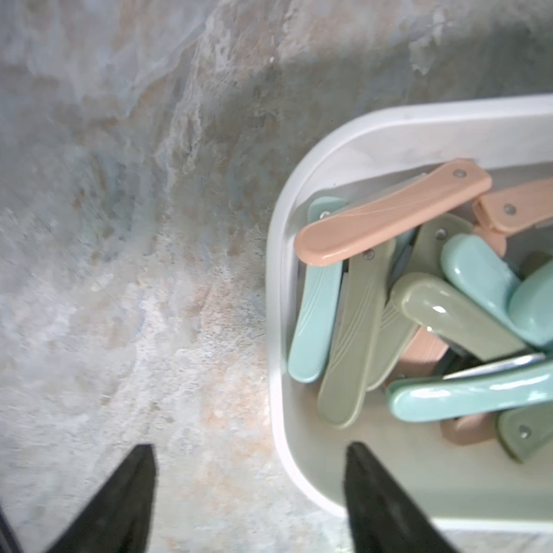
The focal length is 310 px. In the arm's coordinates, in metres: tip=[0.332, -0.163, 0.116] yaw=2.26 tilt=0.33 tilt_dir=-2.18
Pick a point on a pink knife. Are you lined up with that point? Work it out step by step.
Pink knife: at (391, 213)
Going straight down, the gripper lands at: (261, 340)
Offset right in the image ≈ 0.065 m
Offset up in the image ≈ 0.073 m
Image right, in the arm's axes = (cos(yaw), sin(yaw)) = (cos(2.26), sin(2.26)) = (-0.636, 0.772)
Image up, in the arm's axes = (-sin(yaw), cos(yaw)) = (-0.772, -0.636)
Move = offset right × image right + offset up × image up = 0.065 × (-0.636, 0.772) + 0.073 × (-0.772, -0.636) = (-0.098, 0.004) m
Goal = tip + move = (0.332, -0.163) + (-0.098, 0.004) = (0.234, -0.159) m
Distance to move = √((-0.098)² + 0.004²) = 0.098 m
Lined up (within 0.02 m)? 0.098 ≥ 0.02, so no
